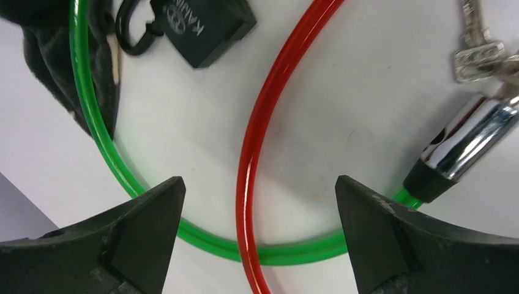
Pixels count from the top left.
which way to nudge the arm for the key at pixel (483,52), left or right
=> Right
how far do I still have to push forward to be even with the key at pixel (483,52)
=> 30 mm
